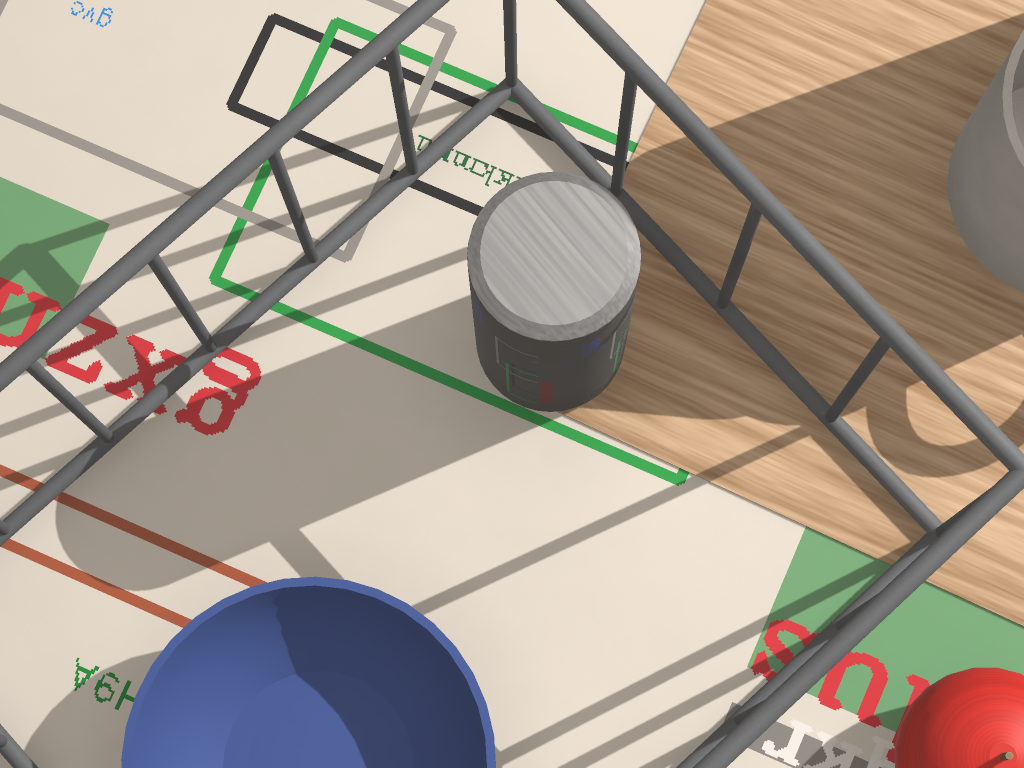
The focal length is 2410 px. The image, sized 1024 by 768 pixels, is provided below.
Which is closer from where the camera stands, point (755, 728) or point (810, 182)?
point (755, 728)

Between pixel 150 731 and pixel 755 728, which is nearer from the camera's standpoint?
pixel 755 728

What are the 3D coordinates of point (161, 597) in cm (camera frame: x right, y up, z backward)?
(-12.3, -7.5, -84.8)

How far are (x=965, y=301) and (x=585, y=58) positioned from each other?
0.537 ft

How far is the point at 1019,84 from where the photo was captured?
867mm

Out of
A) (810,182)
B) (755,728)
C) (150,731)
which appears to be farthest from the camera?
(810,182)

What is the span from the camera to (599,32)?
2.367ft

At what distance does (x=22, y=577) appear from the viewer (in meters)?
0.849

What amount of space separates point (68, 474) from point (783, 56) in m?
0.299

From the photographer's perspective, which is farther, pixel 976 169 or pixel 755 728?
pixel 976 169

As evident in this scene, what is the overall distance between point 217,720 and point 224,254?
16.7 centimetres

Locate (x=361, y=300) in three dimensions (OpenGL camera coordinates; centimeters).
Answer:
(-5.4, 3.0, -86.7)

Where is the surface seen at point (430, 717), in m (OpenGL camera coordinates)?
(-0.028, -0.114, -0.826)

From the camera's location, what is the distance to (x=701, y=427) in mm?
856

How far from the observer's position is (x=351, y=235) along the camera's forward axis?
865 mm

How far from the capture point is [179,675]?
81.4cm

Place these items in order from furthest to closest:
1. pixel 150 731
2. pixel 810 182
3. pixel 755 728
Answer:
pixel 810 182 → pixel 150 731 → pixel 755 728

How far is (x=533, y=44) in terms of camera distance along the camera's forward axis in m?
0.884

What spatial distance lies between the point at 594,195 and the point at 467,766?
206 mm

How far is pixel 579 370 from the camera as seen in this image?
2.573 ft

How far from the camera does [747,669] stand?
84.2cm

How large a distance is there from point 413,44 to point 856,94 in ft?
0.534

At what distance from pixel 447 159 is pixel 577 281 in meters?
0.161
